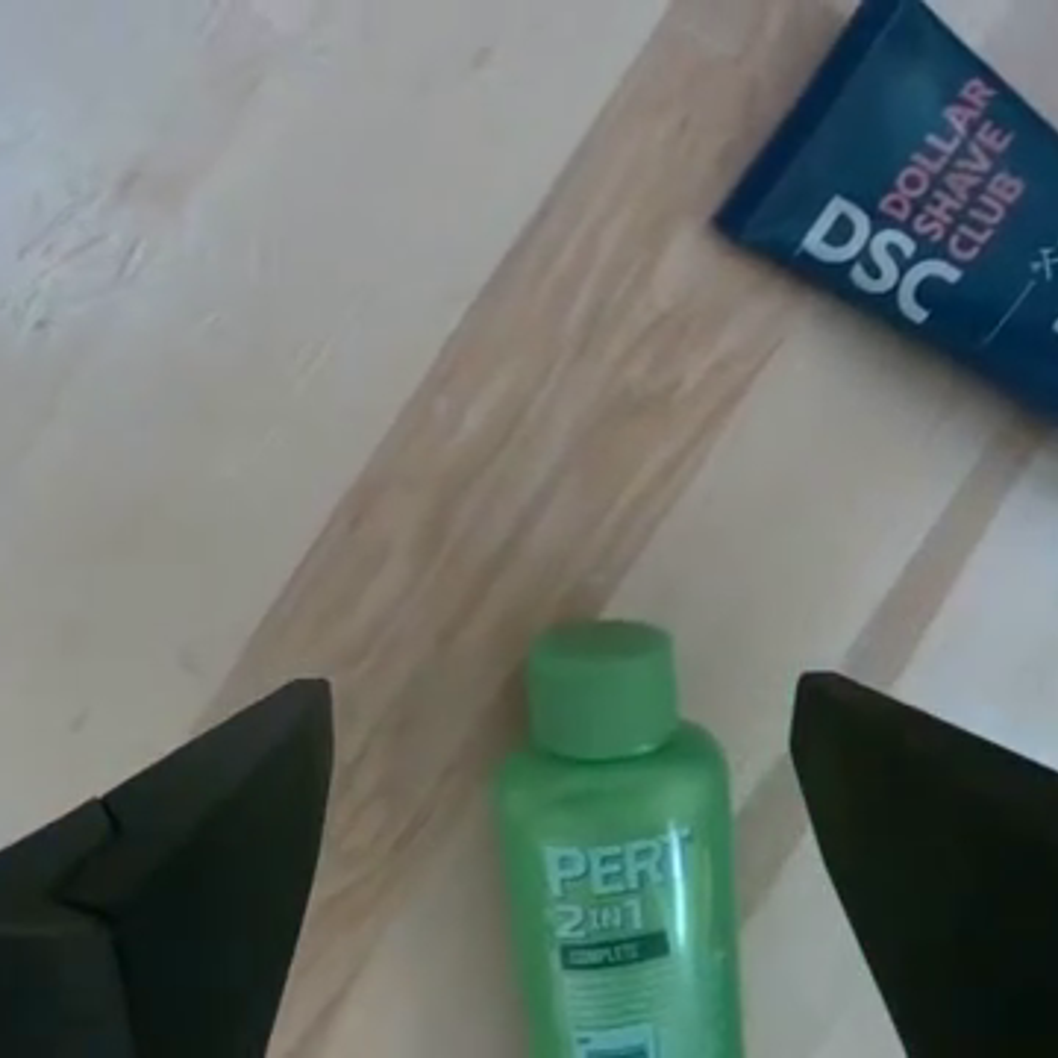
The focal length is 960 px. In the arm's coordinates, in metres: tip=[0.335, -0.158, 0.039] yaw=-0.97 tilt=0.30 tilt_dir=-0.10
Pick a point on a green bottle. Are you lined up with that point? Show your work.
Green bottle: pixel (615, 792)
Going straight down, the gripper lands at: (491, 618)
Gap right in the picture ≈ 0.013 m
Gap up in the picture ≈ -0.021 m
Picture right, in the arm's axes = (cos(yaw), sin(yaw)) = (cos(-0.97), sin(-0.97)) = (0.565, -0.825)
Picture up, in the arm's axes = (-sin(yaw), cos(yaw)) = (0.825, 0.565)
Move = gap right × picture right + gap up × picture up = 0.013 × (0.565, -0.825) + (-0.021) × (0.825, 0.565) = (-0.010, -0.023) m
New position = tip + move = (0.335, -0.158) + (-0.010, -0.023) = (0.325, -0.181) m
Length of the move = √((-0.010)² + (-0.023)²) = 0.025 m
Lined up (within 0.02 m)? 0.025 ≥ 0.02, so no
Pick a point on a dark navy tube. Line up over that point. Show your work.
Dark navy tube: pixel (915, 195)
Going straight down, the gripper lands at: (491, 618)
Gap right in the picture ≈ 0.064 m
Gap up in the picture ≈ 0.067 m
Picture right, in the arm's axes = (cos(yaw), sin(yaw)) = (cos(-0.97), sin(-0.97)) = (0.565, -0.825)
Picture up, in the arm's axes = (-sin(yaw), cos(yaw)) = (0.825, 0.565)
Move = gap right × picture right + gap up × picture up = 0.064 × (0.565, -0.825) + 0.067 × (0.825, 0.565) = (0.091, -0.015) m
New position = tip + move = (0.335, -0.158) + (0.091, -0.015) = (0.426, -0.173) m
Length of the move = √(0.091² + (-0.015)²) = 0.092 m
Lined up before moving (within 0.02 m)? 0.092 ≥ 0.02, so no
